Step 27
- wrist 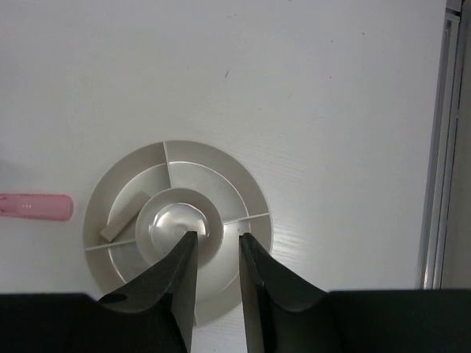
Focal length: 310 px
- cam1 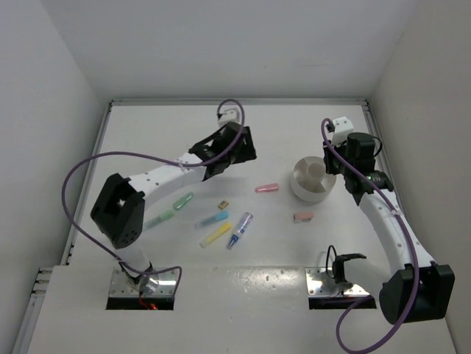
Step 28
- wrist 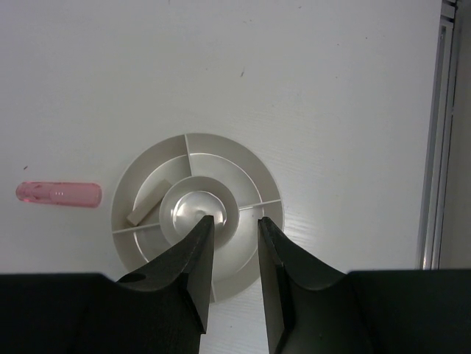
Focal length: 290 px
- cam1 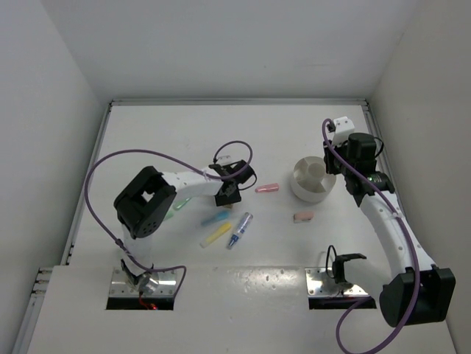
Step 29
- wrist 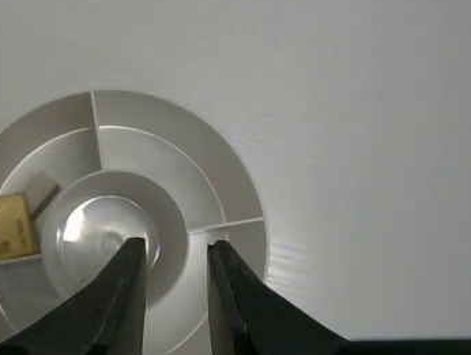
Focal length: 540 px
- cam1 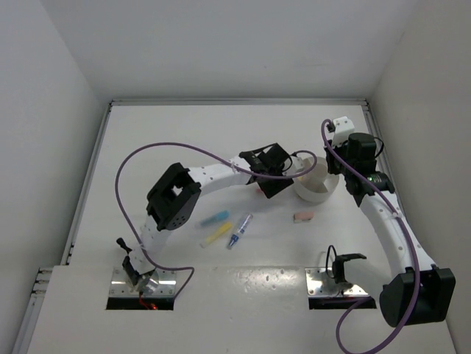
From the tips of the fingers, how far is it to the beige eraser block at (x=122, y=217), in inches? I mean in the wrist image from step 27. 5.1
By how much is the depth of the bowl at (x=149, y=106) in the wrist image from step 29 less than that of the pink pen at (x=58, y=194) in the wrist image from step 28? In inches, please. 2.0
